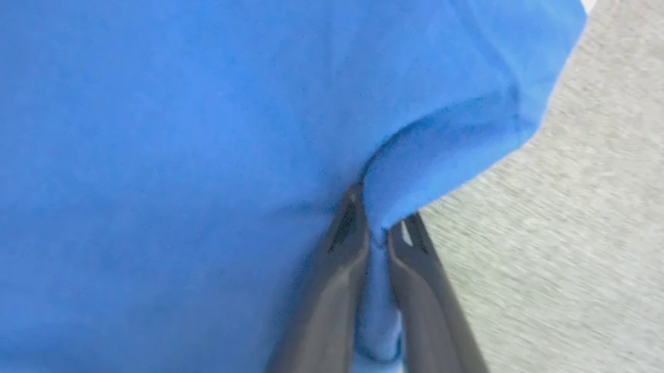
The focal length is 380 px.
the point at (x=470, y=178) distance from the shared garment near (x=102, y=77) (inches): 4.2
